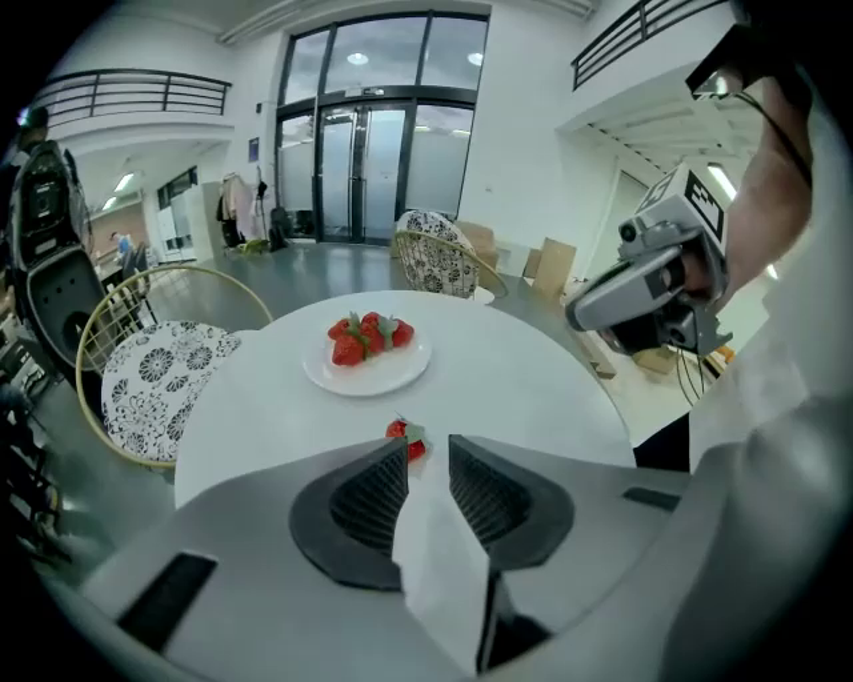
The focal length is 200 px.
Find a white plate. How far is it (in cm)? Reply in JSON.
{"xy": [320, 376], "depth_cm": 19.3}
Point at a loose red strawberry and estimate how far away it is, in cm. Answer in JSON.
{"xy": [405, 430], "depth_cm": 15.4}
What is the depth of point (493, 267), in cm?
221.3
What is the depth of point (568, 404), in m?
0.212
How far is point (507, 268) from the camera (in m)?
3.019
